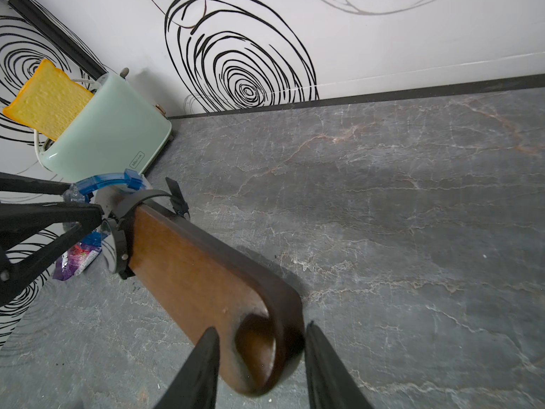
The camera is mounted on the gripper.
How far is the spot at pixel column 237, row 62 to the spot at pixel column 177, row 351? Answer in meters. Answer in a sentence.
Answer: Taking depth into account, the spot at pixel column 237, row 62 and the spot at pixel column 177, row 351 are 0.432 m apart.
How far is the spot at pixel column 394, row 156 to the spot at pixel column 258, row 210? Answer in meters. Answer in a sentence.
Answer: Taking depth into account, the spot at pixel column 394, row 156 and the spot at pixel column 258, row 210 are 0.177 m apart.
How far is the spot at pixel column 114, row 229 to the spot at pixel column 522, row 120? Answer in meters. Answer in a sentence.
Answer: Taking depth into account, the spot at pixel column 114, row 229 and the spot at pixel column 522, row 120 are 0.363 m apart.
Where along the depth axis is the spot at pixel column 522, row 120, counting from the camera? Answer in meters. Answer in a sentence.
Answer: The camera sees the spot at pixel column 522, row 120 at a depth of 0.230 m.
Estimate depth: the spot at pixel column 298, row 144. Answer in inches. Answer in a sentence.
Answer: The spot at pixel column 298, row 144 sits 14.0 in from the camera.
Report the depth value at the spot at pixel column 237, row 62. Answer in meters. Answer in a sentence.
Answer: The estimated depth of the spot at pixel column 237, row 62 from the camera is 0.423 m.
